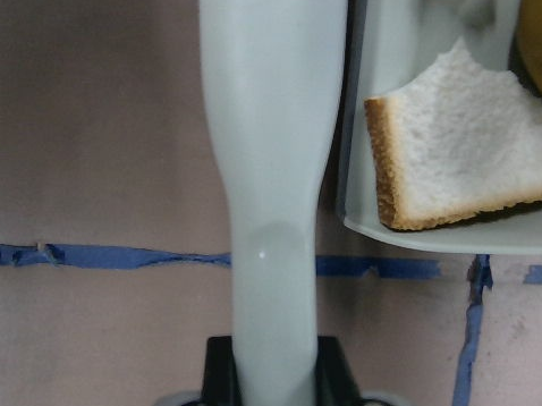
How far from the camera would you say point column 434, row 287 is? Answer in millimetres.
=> I'd say 271 mm.
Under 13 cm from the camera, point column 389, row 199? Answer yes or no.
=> No.
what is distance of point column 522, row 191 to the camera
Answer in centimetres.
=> Roughly 24 cm.
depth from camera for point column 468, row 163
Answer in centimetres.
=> Close to 23 cm.
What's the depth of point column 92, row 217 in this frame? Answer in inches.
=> 9 in from the camera.
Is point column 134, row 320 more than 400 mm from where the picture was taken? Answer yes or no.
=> No.
